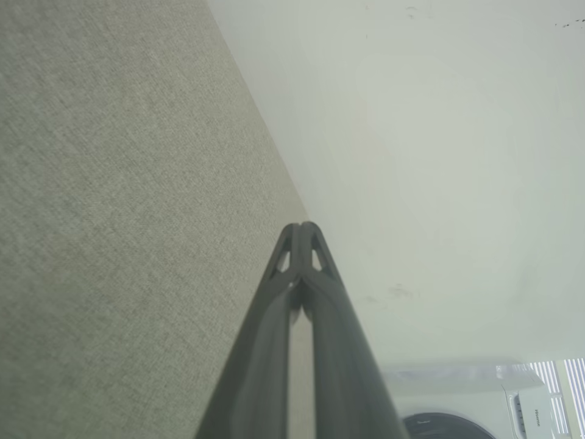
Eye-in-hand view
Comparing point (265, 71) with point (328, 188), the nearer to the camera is point (265, 71).
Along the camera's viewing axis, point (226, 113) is 298 millimetres out.
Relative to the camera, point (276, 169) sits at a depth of 377 millimetres.
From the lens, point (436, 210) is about 699 millimetres away.
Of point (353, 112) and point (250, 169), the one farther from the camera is point (353, 112).
